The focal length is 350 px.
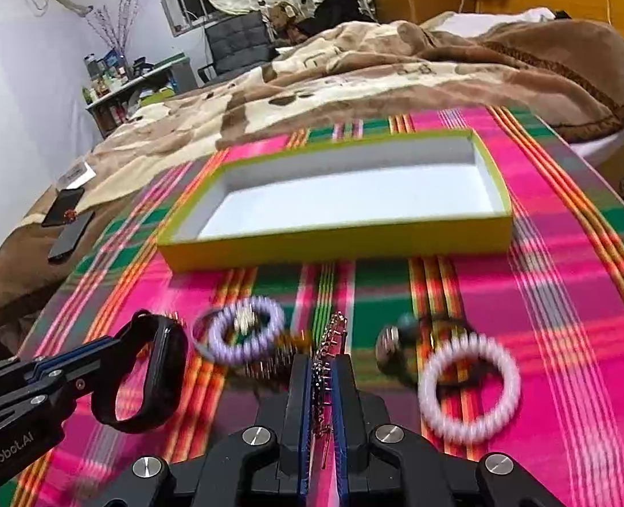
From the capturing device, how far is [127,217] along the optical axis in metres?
0.442

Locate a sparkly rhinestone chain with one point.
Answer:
(328, 344)

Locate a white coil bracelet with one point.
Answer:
(468, 388)

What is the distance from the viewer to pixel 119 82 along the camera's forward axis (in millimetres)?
2126

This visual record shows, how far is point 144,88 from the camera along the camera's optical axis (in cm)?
217.5

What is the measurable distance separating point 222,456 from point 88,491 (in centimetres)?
17.7

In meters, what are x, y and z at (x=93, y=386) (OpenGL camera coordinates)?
(-0.105, -0.062, -0.136)

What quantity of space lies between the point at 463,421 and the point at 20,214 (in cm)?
202.8

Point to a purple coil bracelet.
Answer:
[242,330]

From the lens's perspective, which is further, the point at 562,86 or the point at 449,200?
the point at 562,86

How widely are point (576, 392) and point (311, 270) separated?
7.60 inches

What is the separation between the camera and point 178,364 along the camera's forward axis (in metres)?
0.155

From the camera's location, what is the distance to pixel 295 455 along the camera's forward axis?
0.224 ft

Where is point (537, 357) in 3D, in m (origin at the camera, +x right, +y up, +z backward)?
(0.121, -0.054, -0.155)

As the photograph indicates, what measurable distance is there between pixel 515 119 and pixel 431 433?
0.420m

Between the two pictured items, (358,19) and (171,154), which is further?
(358,19)

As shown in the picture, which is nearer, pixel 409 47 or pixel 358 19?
pixel 409 47

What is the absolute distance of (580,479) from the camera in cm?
9.8

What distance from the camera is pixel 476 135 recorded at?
0.969 feet

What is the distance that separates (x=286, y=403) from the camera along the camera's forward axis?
0.088m
